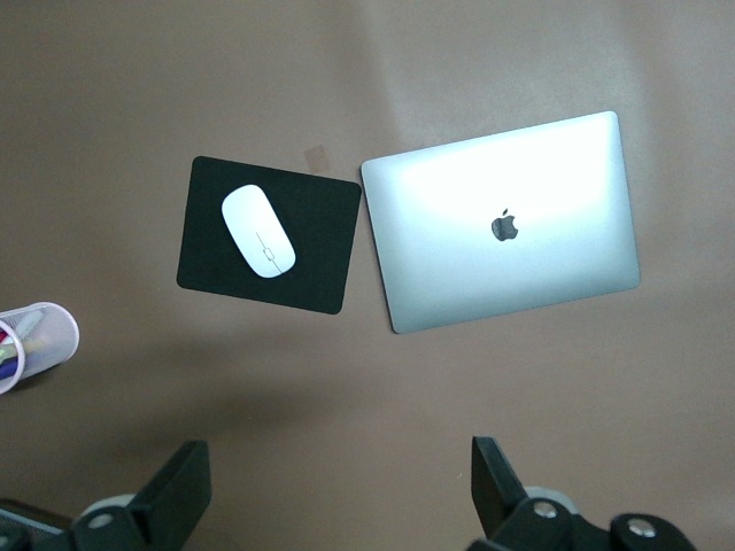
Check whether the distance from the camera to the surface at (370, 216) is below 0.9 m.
yep
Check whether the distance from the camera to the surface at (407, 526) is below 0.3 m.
nope
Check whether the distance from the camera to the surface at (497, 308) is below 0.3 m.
nope
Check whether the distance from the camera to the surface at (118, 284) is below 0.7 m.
yep
